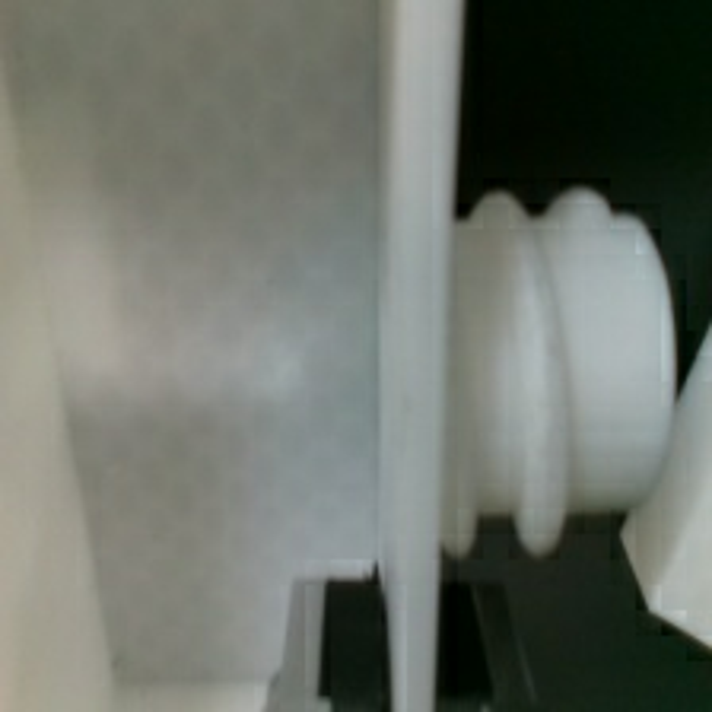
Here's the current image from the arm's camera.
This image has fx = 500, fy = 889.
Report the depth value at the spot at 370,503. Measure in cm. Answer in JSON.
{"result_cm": 9.1}
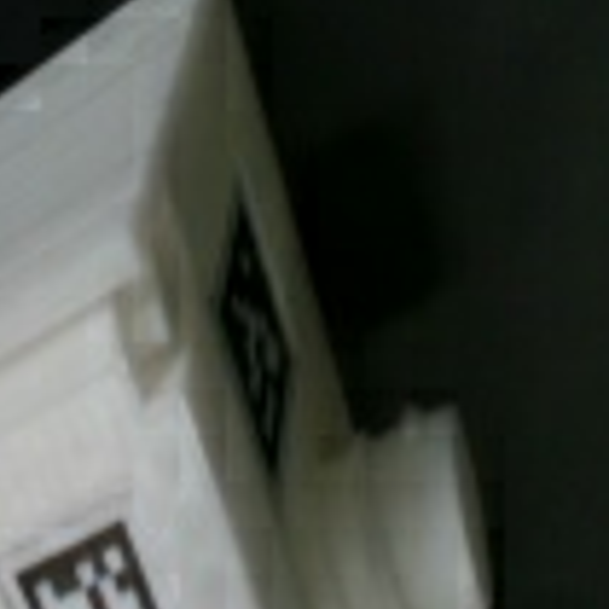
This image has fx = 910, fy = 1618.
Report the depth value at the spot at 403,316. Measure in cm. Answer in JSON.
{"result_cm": 18.2}
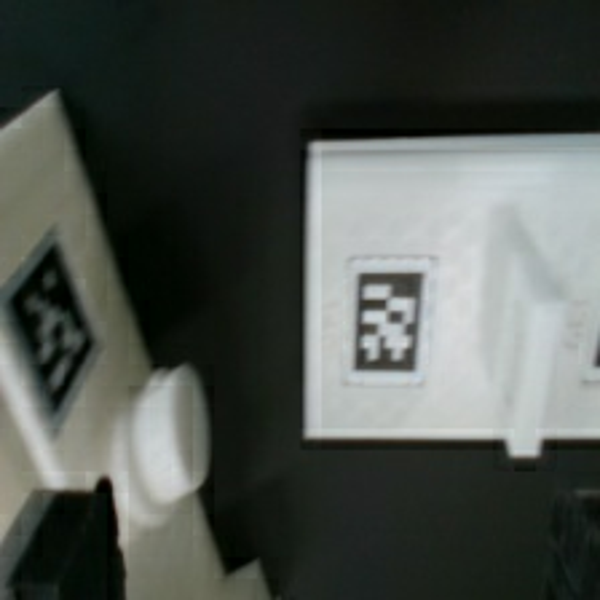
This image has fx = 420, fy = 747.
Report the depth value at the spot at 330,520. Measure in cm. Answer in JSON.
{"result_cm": 16.8}
